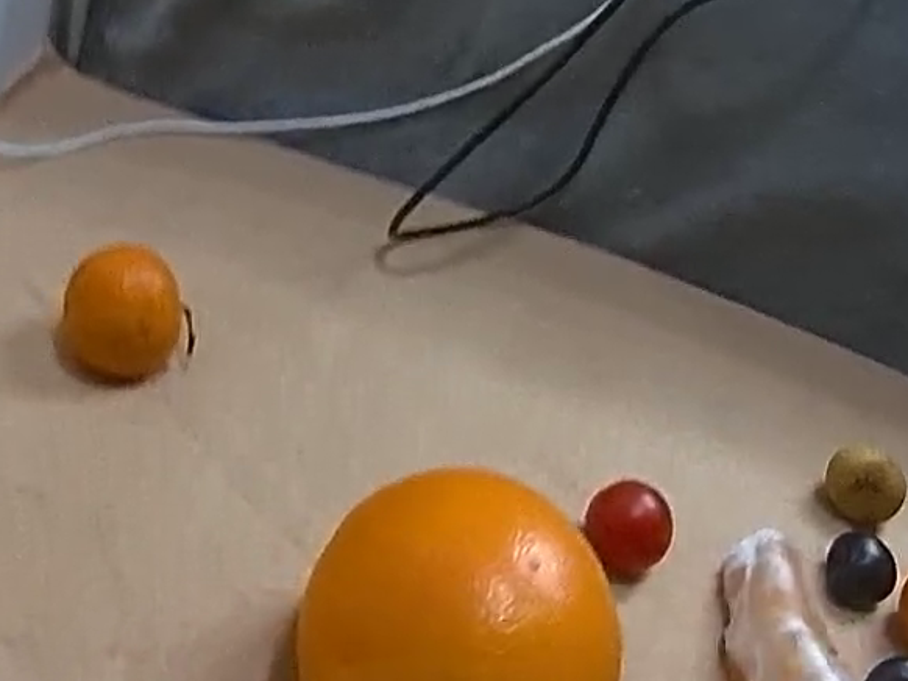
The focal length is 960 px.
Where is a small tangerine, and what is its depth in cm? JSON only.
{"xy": [120, 311], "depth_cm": 24.4}
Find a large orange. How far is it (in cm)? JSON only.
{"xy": [461, 652], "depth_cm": 16.1}
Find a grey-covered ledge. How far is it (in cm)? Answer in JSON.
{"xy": [741, 74], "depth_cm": 33.6}
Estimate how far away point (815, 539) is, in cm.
29.1
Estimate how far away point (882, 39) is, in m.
0.312
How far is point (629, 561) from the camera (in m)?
0.252
